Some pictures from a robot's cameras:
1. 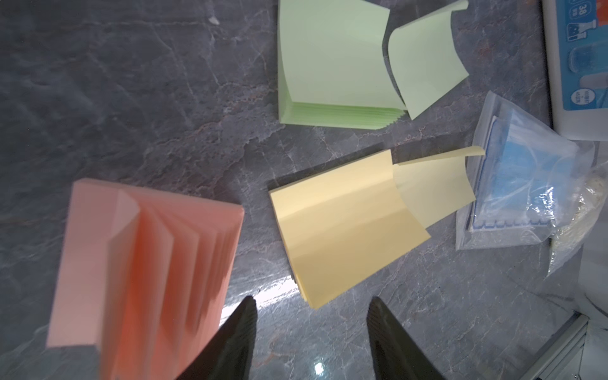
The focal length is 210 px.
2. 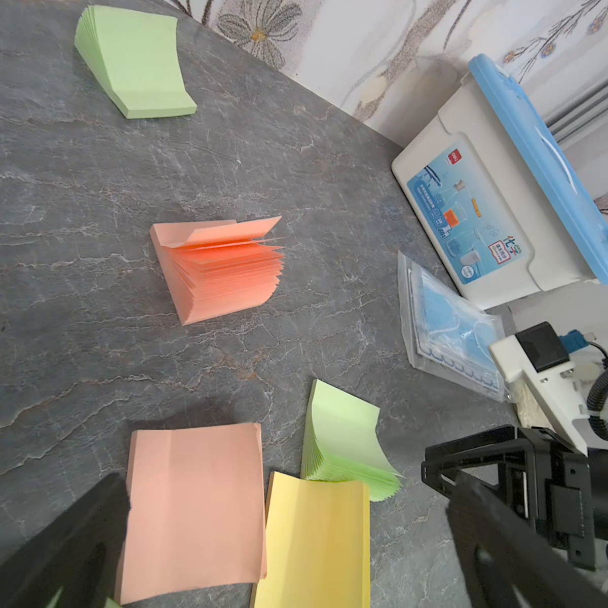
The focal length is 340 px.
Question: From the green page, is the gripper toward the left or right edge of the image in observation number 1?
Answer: Left.

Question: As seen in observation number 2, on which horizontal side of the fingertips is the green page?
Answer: Left.

